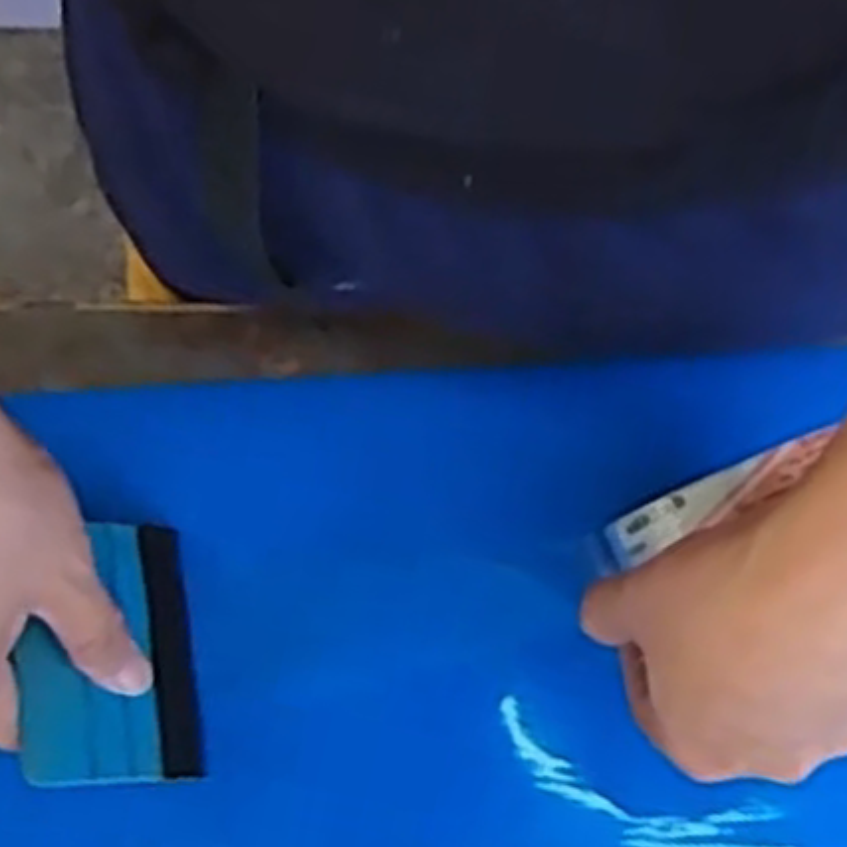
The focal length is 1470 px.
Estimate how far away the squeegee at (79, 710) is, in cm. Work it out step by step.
Opposite edges: (108, 521), (108, 786)
True size ≈ 9.6 cm
Apparent size = 786 − 521 = 265 px
Depth = focal length × true size ÷ apparent size = 1470 × 9.6 ÷ 265 = 53.3 cm
